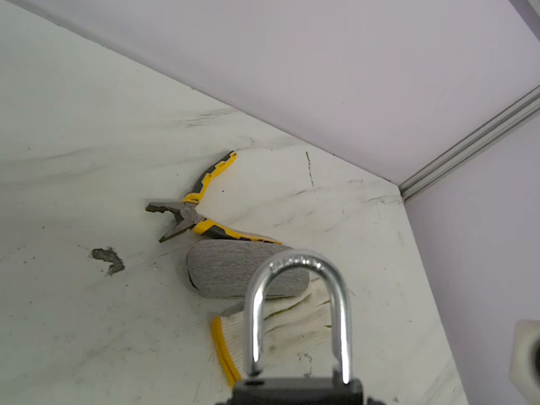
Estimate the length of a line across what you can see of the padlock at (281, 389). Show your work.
Actual size ≈ 3.0 cm
Opposite edges: (233, 390), (361, 389)
Apparent size = √((361 - 233)² + (390 - 389)²) = 128 px
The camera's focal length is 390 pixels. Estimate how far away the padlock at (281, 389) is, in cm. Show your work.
Distance from the camera = focal length × actual size / apparent size = 390 × 3.0 / 128 = 9.1 cm
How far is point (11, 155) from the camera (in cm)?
35.6
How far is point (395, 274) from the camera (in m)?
0.685
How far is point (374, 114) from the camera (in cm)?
70.2
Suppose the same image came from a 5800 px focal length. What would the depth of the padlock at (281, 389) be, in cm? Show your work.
Distance from the camera = focal length × actual size / apparent size = 5800 × 3.0 / 128 = 135.9 cm
